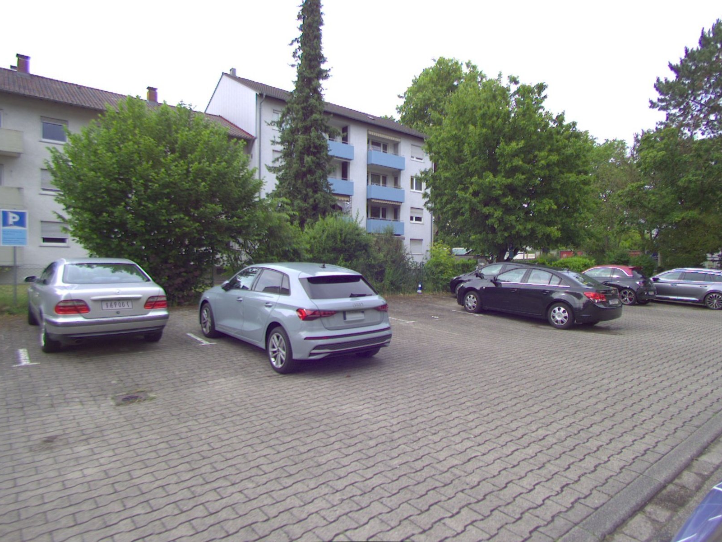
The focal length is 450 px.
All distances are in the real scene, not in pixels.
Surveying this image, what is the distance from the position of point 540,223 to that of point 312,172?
11240mm

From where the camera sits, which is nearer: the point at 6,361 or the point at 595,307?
the point at 6,361

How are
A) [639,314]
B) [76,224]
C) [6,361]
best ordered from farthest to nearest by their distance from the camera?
[639,314] > [76,224] > [6,361]

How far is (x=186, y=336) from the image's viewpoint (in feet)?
26.8

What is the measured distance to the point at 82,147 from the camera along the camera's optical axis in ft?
36.2

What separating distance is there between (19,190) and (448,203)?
70.7ft

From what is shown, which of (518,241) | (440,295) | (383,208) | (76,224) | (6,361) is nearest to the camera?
(6,361)

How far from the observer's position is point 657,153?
82.8 feet

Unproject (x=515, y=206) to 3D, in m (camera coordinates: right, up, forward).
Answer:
(7.50, 2.99, 21.54)

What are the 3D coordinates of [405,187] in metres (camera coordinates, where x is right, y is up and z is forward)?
(3.99, 7.20, 39.88)

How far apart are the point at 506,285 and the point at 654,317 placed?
4.73 meters

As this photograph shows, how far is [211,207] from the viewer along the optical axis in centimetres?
1119

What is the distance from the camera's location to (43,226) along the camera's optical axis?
81.6ft

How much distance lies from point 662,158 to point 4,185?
35.4 metres

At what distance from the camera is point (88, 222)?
1063cm

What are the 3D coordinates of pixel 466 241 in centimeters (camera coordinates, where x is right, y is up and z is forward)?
(532, 142, 2245)

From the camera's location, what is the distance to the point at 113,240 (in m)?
11.0

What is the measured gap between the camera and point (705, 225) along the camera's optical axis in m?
25.0

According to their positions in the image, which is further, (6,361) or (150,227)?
(150,227)

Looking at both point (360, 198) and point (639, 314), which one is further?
point (360, 198)

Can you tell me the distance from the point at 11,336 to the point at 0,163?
21408 millimetres

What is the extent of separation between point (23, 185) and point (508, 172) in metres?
25.1

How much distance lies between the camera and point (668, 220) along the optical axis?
2820 cm
